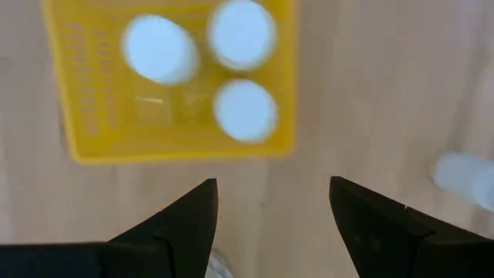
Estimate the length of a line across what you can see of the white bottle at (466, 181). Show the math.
True size ≈ 3.6 cm
Edge pixels: (462, 196), (474, 157)
Apparent size = sqrt((474 - 462)^2 + (196 - 157)^2) = 41 px
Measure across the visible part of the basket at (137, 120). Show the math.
True size ≈ 15.9 cm
Edge pixels: (59, 81), (296, 81)
Apparent size = 296 - 59 = 237 px
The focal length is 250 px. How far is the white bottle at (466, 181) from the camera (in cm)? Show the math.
Distance from the camera = focal length * true size / apparent size = 250 * 3.6 / 41 = 22.0 cm
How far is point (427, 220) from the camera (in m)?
0.07
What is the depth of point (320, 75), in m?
0.23
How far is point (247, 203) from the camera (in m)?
0.25
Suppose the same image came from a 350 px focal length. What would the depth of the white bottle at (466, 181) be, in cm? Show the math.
Distance from the camera = focal length * true size / apparent size = 350 * 3.6 / 41 = 30.7 cm
